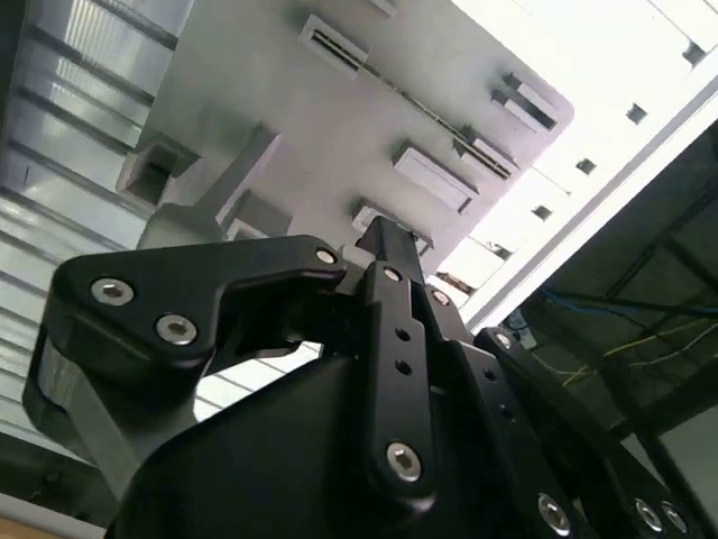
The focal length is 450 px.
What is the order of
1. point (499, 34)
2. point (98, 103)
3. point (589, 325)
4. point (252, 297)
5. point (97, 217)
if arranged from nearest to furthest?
1. point (252, 297)
2. point (499, 34)
3. point (98, 103)
4. point (97, 217)
5. point (589, 325)

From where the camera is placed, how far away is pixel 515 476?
7.0cm

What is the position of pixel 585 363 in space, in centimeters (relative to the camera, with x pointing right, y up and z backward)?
(73.6, -31.4, -142.7)

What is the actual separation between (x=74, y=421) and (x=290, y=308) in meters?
0.051

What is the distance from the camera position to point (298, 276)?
0.348 ft

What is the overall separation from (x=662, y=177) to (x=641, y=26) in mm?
1048

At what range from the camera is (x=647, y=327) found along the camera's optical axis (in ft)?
4.312

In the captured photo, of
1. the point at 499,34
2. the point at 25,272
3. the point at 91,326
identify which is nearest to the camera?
the point at 91,326

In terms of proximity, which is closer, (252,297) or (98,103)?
(252,297)

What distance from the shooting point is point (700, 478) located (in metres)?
1.189

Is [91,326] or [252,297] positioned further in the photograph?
[252,297]

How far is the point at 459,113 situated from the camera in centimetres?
26.7

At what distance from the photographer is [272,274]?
0.100m

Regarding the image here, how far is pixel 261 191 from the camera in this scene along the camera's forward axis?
299 millimetres

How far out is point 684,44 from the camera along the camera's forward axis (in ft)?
0.821

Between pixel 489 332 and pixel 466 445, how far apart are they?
44mm

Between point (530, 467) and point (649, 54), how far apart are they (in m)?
0.274

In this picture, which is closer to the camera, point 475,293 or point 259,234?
point 259,234

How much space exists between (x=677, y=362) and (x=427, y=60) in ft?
5.145

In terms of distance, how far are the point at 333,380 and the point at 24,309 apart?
0.400m

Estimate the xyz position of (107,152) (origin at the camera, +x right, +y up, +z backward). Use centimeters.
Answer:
(-16.8, 7.7, -29.6)

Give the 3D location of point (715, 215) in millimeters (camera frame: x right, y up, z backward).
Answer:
(930, 133, -1142)

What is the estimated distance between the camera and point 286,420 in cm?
7.2
